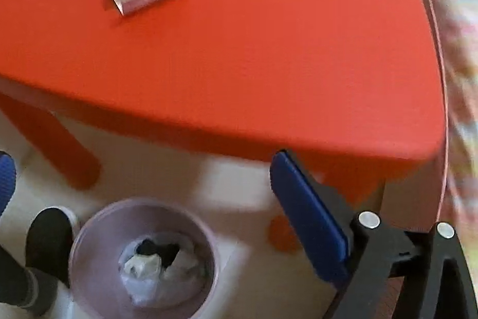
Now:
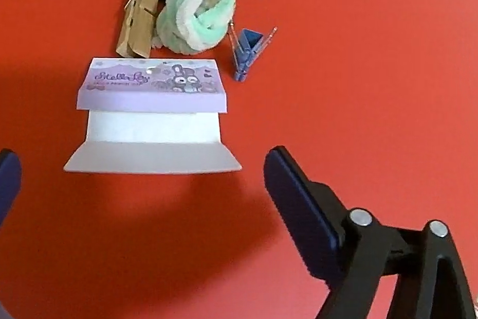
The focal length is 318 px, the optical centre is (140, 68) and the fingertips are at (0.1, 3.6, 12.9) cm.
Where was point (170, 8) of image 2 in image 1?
out of view
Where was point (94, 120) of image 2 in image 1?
[123, 6]
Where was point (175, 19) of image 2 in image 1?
out of view
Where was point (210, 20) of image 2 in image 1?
out of view
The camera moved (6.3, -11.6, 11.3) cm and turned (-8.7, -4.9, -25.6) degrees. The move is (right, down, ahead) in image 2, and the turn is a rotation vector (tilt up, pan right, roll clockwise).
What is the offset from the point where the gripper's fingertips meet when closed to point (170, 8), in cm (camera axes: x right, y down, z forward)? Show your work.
Same point in image 1: out of view, so can't triangulate
Estimated depth ≈ 15.4 cm
Right of the camera = (x − centre x) × depth ÷ focal length = (170 − 140) × 15.4 ÷ 318 = 1.5 cm
Down from the camera = (y − centre y) × depth ÷ focal length = (8 − 68) × 15.4 ÷ 318 = -2.9 cm
Offset = (right, down, depth) − fingertips = (1.5, -2.9, 15.4) − (0.1, 3.6, 12.9) = (1.4, -6.5, 2.5) cm
Is that point where the fingertips would close? no
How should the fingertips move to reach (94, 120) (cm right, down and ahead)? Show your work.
Same point in image 1: (123, 6)
Lens distortion: small
With the camera's turn undone = (123, 6) rotated by (8.7, 4.9, 25.6) degrees = (190, -40)
Parallax in y = -40 − 120 = -160 px
Pixels from centre = -40 − 68 = -108 px
Depth = (focal length × move down − pixels from centre × move ahead) ÷ parallax = (318 × (-11.6) − (-108) × 11.3) ÷ (-160) = (-3688.8 − (-1220.4)) ÷ (-160) = -2468.4 ÷ (-160) = 15.4 cm
Right of the camera = (x − centre x) × depth ÷ focal length = (94 − 140) × 15.4 ÷ 318 = -2.2 cm
Down from the camera = (y − centre y) × depth ÷ focal length = (120 − 68) × 15.4 ÷ 318 = 2.5 cm
Offset = (right, down, depth) − fingertips = (-2.2, 2.5, 15.4) − (0.1, 3.6, 12.9) = (-2.3, -1.1, 2.5) cm
Is that point where the fingertips would close? no
